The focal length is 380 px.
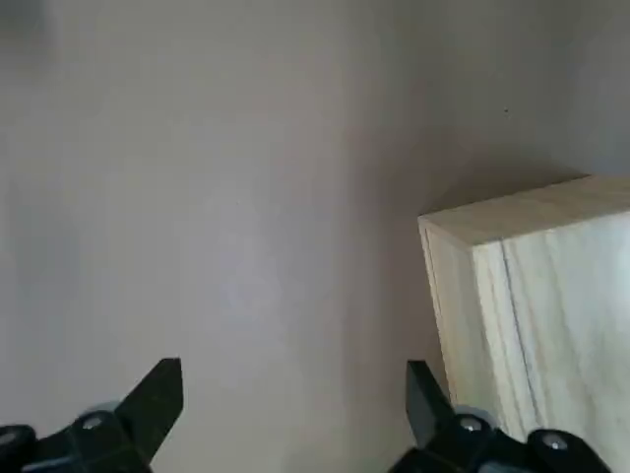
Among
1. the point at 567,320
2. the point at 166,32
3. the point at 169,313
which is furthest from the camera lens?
the point at 169,313

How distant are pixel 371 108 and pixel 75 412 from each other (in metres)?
0.664

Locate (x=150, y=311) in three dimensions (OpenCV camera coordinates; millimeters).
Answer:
(-256, 108, 586)

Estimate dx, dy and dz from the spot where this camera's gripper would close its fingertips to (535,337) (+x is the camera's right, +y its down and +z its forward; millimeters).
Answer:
(217, 40, 206)

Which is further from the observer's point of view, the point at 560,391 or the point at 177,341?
the point at 177,341

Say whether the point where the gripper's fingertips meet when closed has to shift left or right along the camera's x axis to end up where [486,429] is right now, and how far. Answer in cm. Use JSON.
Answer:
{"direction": "right", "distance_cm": 5.1}

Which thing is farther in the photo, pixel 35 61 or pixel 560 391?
pixel 35 61

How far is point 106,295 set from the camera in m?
0.582

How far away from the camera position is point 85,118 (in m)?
0.534

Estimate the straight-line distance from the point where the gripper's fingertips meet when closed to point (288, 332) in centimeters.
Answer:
44.3

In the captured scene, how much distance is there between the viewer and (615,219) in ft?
1.106

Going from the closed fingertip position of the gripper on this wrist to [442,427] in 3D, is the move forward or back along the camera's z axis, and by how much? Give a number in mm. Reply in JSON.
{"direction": "back", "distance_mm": 53}

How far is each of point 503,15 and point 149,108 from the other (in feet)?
1.628

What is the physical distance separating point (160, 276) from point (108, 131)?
22.0 cm

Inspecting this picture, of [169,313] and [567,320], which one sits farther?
[169,313]

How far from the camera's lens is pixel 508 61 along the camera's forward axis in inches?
20.17

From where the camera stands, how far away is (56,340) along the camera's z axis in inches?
23.49

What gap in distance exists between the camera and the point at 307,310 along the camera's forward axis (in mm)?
582

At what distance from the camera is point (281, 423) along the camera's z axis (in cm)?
61.7

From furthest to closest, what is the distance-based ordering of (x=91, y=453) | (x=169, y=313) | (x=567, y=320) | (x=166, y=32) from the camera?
(x=169, y=313) → (x=166, y=32) → (x=567, y=320) → (x=91, y=453)

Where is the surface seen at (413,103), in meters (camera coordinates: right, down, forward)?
(0.134, -0.190, 0.524)

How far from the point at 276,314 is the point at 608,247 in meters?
0.419

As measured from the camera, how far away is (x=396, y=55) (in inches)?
20.20

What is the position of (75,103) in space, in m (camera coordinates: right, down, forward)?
(-0.338, -0.193, 0.530)

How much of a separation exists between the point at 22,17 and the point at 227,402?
0.622 m

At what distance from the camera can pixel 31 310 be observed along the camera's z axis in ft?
1.930

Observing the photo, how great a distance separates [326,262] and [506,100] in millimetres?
338
